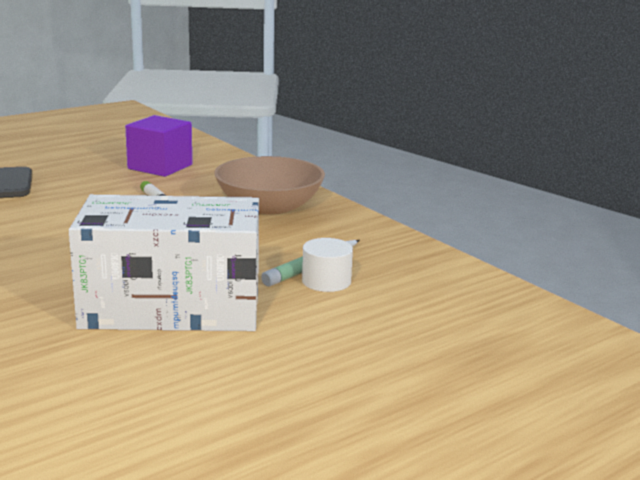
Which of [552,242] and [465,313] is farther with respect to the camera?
[552,242]

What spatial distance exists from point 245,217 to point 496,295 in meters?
0.206

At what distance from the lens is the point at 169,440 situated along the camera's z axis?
19.15 inches

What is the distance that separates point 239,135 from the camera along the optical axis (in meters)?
3.647

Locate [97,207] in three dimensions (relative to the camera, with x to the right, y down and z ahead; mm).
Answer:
(-153, -22, 607)

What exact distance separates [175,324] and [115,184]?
31.5 centimetres

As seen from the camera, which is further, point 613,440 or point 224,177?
point 224,177

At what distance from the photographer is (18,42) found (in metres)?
3.656

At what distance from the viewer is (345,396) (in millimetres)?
533

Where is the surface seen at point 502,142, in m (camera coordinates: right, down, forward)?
(0.658, -0.352, 3.188)

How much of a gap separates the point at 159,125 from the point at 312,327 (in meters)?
0.374

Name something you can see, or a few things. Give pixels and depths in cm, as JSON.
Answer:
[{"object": "cube", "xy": [159, 145], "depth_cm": 88.9}, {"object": "box", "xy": [166, 263], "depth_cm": 58.2}]

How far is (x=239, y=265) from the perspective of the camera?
0.585 metres

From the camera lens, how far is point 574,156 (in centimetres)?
300.2

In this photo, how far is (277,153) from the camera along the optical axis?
3.431 meters

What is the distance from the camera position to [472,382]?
55.3cm

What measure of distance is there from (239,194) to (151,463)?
1.169ft

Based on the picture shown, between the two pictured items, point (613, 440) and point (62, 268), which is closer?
point (613, 440)
